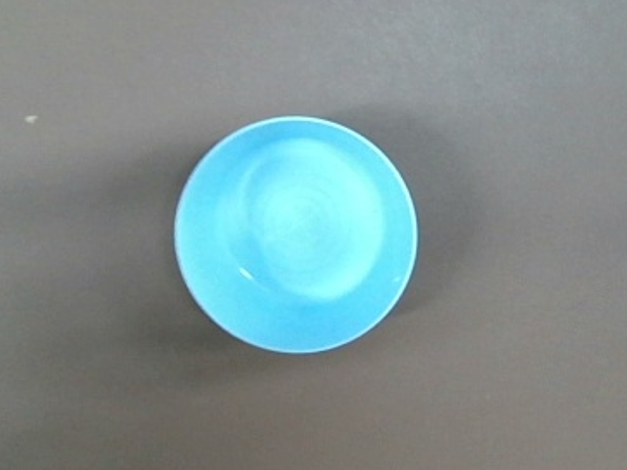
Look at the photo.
- Check: the surface at (296, 57) nearer than 10 inches to camera?
- No
- Depth reading at the surface at (130, 301)? Use a full sentence.
- From the look of it, the surface at (130, 301) is 15.3 inches from the camera.
- What is the direct line distance between the surface at (323, 33) and the surface at (482, 244)? Use a full sentence.
- Taking depth into account, the surface at (323, 33) and the surface at (482, 244) are 5.7 inches apart.
